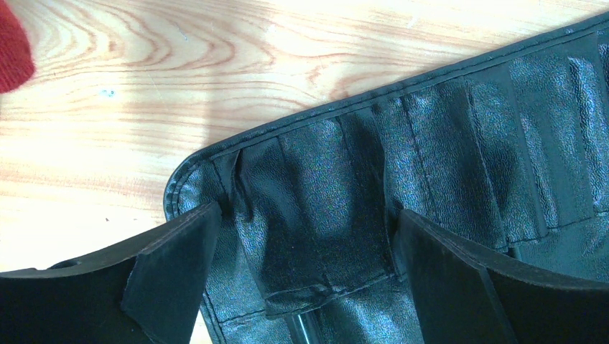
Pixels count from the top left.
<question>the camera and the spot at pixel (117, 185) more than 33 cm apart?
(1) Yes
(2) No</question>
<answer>2</answer>
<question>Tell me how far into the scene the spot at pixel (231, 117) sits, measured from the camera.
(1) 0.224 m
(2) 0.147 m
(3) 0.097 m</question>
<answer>2</answer>
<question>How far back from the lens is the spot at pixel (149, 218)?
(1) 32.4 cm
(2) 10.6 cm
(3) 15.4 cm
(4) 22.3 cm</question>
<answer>3</answer>
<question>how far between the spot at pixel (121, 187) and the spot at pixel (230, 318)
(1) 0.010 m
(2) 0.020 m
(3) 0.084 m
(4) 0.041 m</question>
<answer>3</answer>
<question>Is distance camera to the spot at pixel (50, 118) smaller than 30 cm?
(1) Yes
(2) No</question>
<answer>1</answer>
